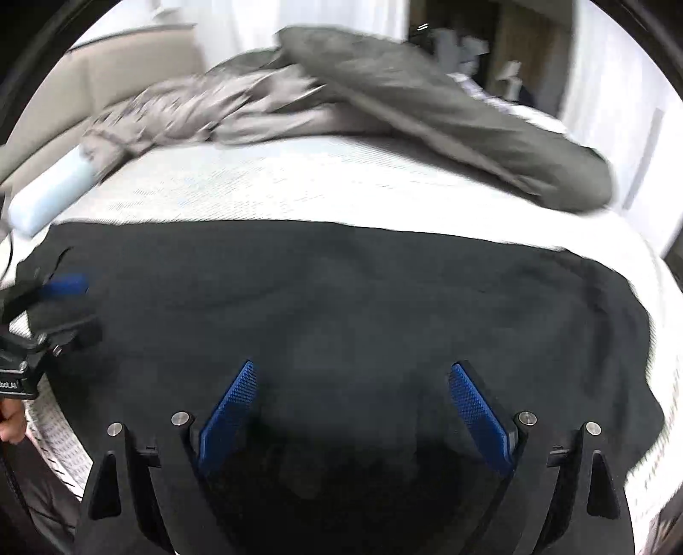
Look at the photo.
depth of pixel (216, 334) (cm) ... 17.7
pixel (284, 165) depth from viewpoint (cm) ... 43.1
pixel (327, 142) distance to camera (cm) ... 52.0
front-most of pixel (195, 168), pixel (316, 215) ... pixel (316, 215)
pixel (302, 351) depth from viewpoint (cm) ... 16.6
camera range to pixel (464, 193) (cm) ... 37.7
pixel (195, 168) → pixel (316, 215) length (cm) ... 35.9
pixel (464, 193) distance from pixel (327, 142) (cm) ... 32.4
